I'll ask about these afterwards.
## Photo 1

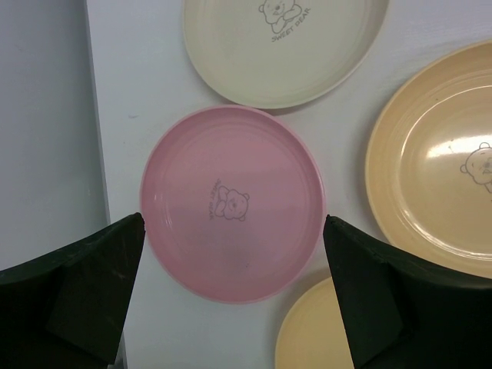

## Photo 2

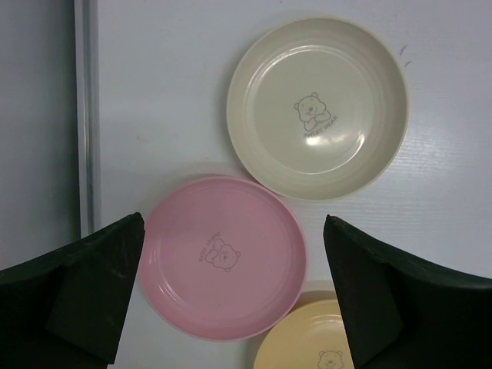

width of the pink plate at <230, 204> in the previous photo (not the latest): 19.6 cm.
